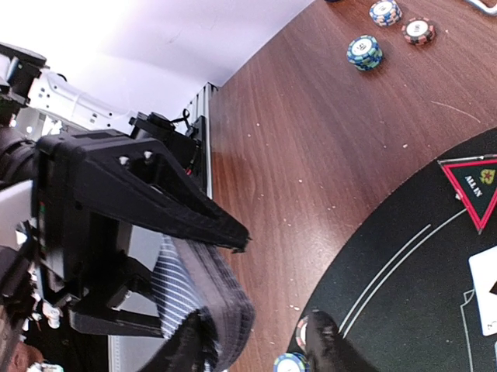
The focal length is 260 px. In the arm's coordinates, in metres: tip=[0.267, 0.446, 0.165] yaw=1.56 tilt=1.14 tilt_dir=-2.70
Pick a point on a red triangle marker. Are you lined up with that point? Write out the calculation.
Red triangle marker: pixel (471, 176)
Spot straight below the gripper: (256, 324)
Gap right in the image ≈ 0.105 m
Gap up in the image ≈ 0.085 m
Image right, in the arm's axes = (cos(yaw), sin(yaw)) = (cos(1.56), sin(1.56)) = (0.011, 1.000)
Image up, in the arm's axes = (-sin(yaw), cos(yaw)) = (-1.000, 0.011)
Move = gap right × image right + gap up × image up = 0.105 × (0.011, 1.000) + 0.085 × (-1.000, 0.011) = (-0.084, 0.106) m
New position = tip + move = (0.267, 0.446) + (-0.084, 0.106) = (0.183, 0.552) m
Distance to move = √((-0.084)² + 0.106²) = 0.135 m
Lined up (within 0.02 m)? 0.135 ≥ 0.02, so no
